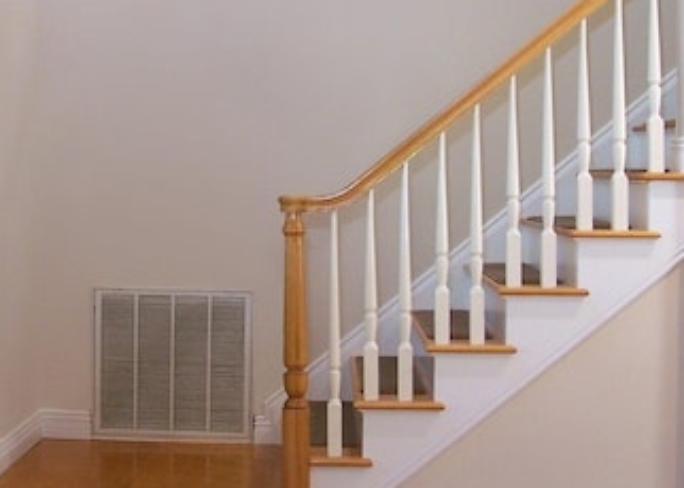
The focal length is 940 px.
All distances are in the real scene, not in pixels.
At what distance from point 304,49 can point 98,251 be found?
1332mm

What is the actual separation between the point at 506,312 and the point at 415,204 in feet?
3.50

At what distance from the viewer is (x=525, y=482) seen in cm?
346

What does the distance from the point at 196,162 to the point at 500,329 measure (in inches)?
64.2

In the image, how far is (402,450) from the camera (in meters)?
3.43

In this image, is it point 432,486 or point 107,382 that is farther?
point 107,382

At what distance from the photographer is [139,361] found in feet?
14.2

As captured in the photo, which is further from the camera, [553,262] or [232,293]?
[232,293]

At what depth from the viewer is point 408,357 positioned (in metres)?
3.45

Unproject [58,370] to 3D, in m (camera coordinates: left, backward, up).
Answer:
(1.31, -4.34, -0.58)

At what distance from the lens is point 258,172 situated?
4.29 m

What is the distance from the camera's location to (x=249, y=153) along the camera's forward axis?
4.28 meters

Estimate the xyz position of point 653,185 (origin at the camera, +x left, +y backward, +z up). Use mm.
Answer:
(-1108, -3360, 211)

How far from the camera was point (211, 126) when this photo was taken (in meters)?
4.28

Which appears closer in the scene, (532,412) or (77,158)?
(532,412)

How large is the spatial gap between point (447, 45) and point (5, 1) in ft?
6.35

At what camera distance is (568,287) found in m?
3.41

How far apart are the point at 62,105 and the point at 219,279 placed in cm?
108

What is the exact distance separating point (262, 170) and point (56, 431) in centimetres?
154

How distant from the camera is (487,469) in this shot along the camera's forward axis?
3450mm

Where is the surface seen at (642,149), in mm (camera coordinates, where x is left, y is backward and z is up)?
(-1222, -3823, 387)
